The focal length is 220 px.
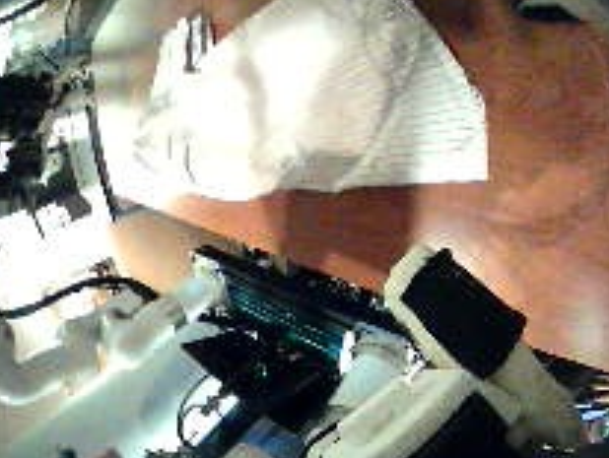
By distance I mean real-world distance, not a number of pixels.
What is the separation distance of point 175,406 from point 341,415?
89.0 cm

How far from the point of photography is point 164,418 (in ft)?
2.064

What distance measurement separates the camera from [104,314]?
15.07 inches

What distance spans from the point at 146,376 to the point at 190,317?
593 millimetres

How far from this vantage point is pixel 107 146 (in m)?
0.566

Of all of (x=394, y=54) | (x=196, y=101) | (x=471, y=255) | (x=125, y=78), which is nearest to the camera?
(x=394, y=54)

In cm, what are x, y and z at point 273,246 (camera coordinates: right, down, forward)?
(-4.4, 2.5, 31.5)

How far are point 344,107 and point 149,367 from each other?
1.100 meters

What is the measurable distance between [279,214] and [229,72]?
181 mm

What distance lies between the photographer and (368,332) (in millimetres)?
345

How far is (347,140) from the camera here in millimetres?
187

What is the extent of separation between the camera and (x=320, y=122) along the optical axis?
19.4cm

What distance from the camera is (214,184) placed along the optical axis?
282mm

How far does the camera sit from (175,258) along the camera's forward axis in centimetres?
235.6

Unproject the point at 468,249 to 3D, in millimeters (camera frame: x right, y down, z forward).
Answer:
(150, 16, 178)

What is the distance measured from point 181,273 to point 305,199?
2687 mm

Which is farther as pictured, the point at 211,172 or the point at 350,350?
the point at 350,350

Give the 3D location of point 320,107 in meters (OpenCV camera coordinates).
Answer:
(0.016, -0.109, 0.188)

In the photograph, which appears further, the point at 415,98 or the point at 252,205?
the point at 252,205

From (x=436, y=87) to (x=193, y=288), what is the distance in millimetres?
576

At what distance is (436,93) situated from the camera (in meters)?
0.133

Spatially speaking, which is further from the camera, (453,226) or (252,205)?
(252,205)

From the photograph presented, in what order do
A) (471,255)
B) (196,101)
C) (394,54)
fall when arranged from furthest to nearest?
(196,101) → (471,255) → (394,54)
